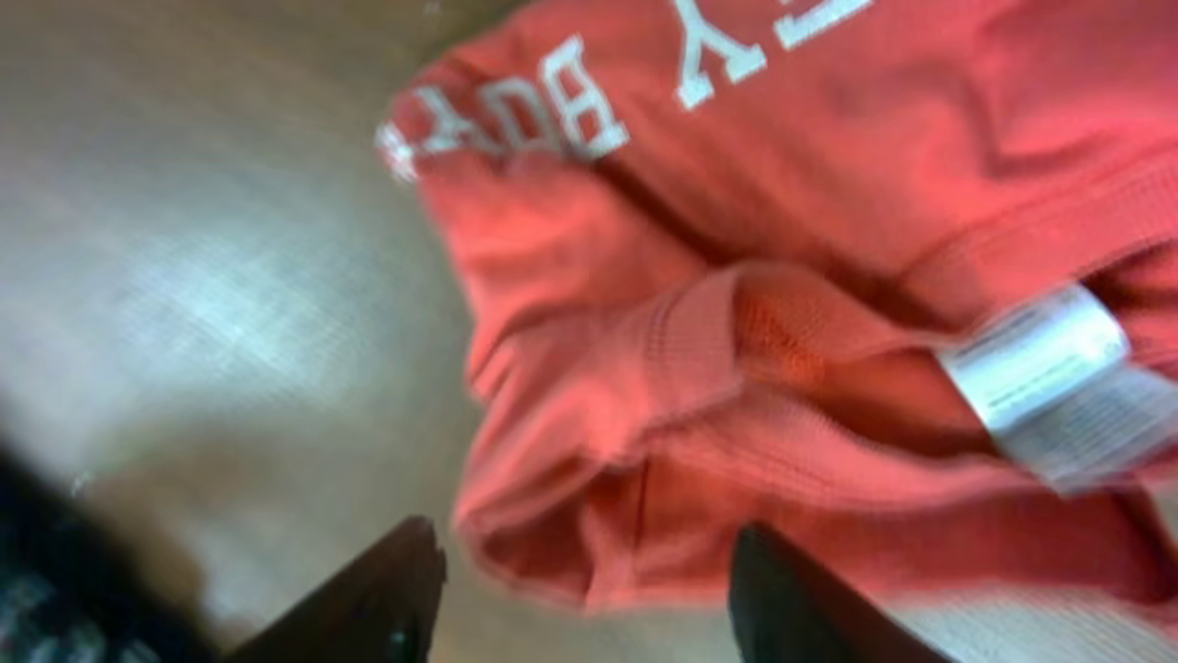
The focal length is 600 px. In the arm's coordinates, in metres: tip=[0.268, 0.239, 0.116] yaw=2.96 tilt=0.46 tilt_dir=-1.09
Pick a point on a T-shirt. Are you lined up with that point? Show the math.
T-shirt: pixel (755, 186)
Going straight down, the gripper lands at: (650, 453)
Gap right in the picture ≈ 0.023 m
Gap up in the picture ≈ 0.067 m
Picture right, in the arm's axes = (cos(yaw), sin(yaw)) = (cos(2.96), sin(2.96)) = (-0.984, 0.181)
Picture up, in the arm's axes = (-sin(yaw), cos(yaw)) = (-0.181, -0.984)
Move = gap right × picture right + gap up × picture up = 0.023 × (-0.984, 0.181) + 0.067 × (-0.181, -0.984) = (-0.035, -0.062) m
Goal = tip + move = (0.268, 0.239) + (-0.035, -0.062) = (0.233, 0.177) m
Distance to move = √((-0.035)² + (-0.062)²) = 0.071 m
Lined up (within 0.02 m)? 0.071 ≥ 0.02, so no
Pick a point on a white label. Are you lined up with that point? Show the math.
White label: pixel (1037, 356)
Going straight down, the gripper lands at: (650, 453)
Gap right in the picture ≈ 0.088 m
Gap up in the picture ≈ 0.026 m
Picture right, in the arm's axes = (cos(yaw), sin(yaw)) = (cos(2.96), sin(2.96)) = (-0.984, 0.181)
Picture up, in the arm's axes = (-sin(yaw), cos(yaw)) = (-0.181, -0.984)
Move = gap right × picture right + gap up × picture up = 0.088 × (-0.984, 0.181) + 0.026 × (-0.181, -0.984) = (-0.091, -0.010) m
Goal = tip + move = (0.268, 0.239) + (-0.091, -0.010) = (0.177, 0.229) m
Distance to move = √((-0.091)² + (-0.010)²) = 0.092 m
Lined up (within 0.02 m)? 0.092 ≥ 0.02, so no
